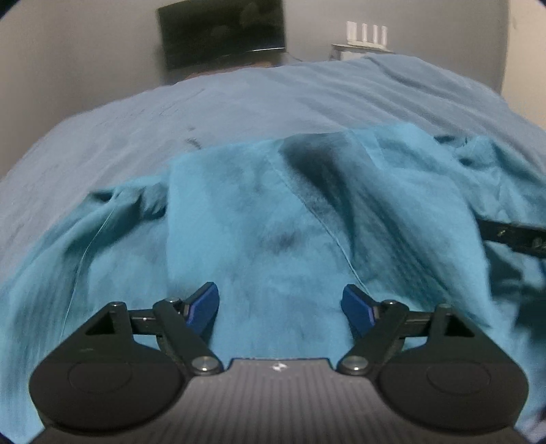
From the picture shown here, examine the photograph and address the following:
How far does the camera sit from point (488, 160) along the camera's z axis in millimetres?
245

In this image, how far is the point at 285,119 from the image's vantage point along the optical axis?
0.39 metres

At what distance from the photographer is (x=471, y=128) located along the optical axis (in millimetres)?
403

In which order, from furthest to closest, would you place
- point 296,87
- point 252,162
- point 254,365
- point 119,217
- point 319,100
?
point 296,87 > point 319,100 > point 252,162 > point 119,217 > point 254,365

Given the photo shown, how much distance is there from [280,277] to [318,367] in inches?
4.12

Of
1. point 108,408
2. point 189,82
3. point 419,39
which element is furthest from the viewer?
point 419,39

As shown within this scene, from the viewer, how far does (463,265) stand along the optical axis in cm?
11.7

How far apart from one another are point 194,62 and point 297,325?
1724mm

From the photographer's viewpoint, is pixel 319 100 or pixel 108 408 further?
pixel 319 100

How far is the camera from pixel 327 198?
195 millimetres

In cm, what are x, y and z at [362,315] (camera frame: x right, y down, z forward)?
(4.0, 4.1, 11.3)

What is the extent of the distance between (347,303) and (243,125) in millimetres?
347

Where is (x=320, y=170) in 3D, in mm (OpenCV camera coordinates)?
(33, -48, 200)

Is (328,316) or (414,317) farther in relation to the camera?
(328,316)

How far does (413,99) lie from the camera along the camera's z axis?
510mm

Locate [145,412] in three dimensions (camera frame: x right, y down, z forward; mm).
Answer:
(-29, 39, 38)

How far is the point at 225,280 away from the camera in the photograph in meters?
0.16

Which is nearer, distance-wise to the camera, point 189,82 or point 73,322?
point 73,322

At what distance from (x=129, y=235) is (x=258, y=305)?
129 millimetres

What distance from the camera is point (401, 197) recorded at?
149 mm

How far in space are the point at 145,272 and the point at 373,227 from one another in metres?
0.17

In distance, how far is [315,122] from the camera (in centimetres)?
37.6

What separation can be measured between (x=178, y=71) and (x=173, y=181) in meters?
1.73
